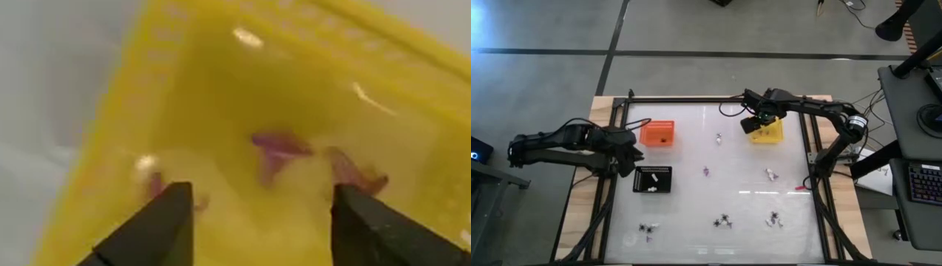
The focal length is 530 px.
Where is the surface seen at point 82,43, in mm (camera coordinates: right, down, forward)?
(-54, -31, 187)

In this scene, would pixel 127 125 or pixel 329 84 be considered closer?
pixel 127 125

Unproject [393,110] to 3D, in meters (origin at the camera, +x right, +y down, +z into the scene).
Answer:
(0.058, -0.008, 0.200)

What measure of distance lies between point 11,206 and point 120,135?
0.06m

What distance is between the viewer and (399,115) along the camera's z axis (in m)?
0.20

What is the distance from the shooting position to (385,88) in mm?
194

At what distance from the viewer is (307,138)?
199 mm

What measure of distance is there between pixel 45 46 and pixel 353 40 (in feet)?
0.34

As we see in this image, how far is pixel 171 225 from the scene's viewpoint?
3.32 inches

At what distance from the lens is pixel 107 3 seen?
185 millimetres

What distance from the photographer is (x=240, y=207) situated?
20.1cm

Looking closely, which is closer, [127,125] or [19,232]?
[127,125]

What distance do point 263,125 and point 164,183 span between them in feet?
0.14

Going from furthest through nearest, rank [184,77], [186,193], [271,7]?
[184,77]
[271,7]
[186,193]

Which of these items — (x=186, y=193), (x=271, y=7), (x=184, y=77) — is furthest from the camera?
(x=184, y=77)

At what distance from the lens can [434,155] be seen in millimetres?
205

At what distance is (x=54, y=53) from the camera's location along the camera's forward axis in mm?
187

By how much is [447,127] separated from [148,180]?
0.11 metres

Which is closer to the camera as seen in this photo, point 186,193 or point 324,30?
point 186,193

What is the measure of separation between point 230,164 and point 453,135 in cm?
8.5

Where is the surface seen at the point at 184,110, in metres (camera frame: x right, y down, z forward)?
(-0.018, -0.008, 0.192)

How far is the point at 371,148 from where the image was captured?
20.2 cm

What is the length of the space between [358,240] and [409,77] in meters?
0.10
